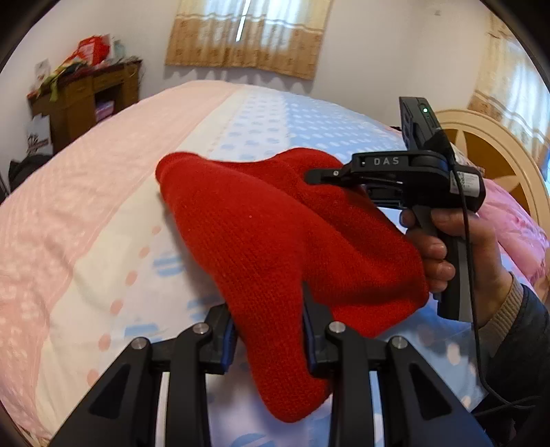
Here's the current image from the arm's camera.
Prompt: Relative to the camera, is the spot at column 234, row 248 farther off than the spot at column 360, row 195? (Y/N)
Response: N

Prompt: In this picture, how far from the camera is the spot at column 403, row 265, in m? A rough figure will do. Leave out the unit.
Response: 0.14

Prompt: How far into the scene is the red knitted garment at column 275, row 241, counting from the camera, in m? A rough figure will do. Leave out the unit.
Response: 0.11

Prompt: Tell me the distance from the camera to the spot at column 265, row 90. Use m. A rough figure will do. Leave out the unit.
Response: 0.93

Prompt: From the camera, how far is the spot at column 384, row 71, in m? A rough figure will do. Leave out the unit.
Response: 1.48

